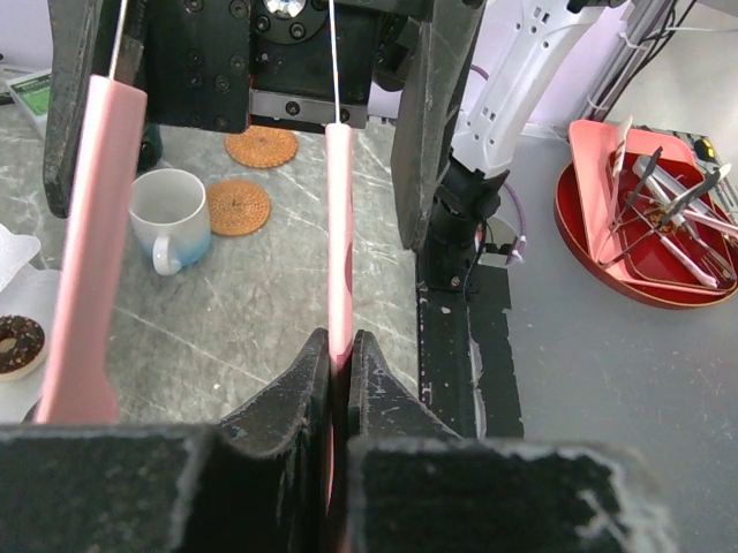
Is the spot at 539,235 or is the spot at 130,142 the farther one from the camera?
The spot at 539,235, I'd say.
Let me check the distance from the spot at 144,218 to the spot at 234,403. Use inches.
About 9.6 in apart.
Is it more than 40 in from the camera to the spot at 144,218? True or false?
false
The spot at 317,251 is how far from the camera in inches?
Close to 26.0 in.
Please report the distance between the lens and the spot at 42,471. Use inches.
Its depth is about 1.3 in.
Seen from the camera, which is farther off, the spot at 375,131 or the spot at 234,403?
The spot at 375,131, by depth.
